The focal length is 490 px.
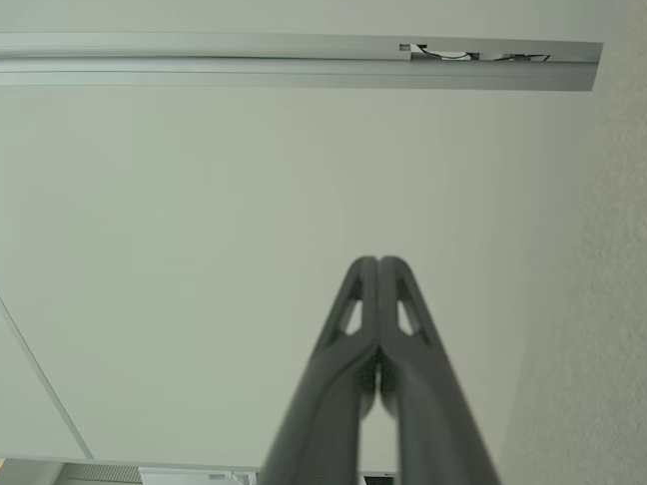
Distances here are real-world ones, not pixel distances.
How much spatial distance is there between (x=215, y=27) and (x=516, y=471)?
2.089ft

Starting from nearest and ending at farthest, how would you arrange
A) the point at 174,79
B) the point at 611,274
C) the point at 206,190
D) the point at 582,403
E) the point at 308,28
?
the point at 611,274, the point at 582,403, the point at 308,28, the point at 174,79, the point at 206,190

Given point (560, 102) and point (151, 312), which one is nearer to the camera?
point (560, 102)

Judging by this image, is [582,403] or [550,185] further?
[550,185]

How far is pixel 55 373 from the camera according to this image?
1.131m

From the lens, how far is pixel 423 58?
629mm

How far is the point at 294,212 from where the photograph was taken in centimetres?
79.6

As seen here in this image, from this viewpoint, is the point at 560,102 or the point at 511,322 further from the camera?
the point at 511,322

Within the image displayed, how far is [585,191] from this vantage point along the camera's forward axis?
1.110 ft

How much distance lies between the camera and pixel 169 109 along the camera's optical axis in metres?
0.718

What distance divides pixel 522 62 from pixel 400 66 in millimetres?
159

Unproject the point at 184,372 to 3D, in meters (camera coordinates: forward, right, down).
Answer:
(1.078, -0.292, 0.275)

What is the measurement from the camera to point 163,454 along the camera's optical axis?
1298mm

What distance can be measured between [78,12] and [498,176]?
0.603m

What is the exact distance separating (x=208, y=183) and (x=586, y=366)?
61.4cm

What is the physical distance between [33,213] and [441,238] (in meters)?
0.674

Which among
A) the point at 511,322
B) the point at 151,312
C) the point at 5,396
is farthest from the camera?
the point at 5,396

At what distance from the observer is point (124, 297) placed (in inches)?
37.83

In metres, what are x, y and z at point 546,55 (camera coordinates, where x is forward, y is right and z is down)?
(0.597, 0.284, -0.241)

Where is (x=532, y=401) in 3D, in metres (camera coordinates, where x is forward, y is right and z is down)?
(0.453, 0.202, 0.154)

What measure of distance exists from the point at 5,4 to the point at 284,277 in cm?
54.2

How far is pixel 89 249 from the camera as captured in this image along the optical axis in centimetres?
89.9

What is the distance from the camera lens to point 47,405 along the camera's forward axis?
1.188m
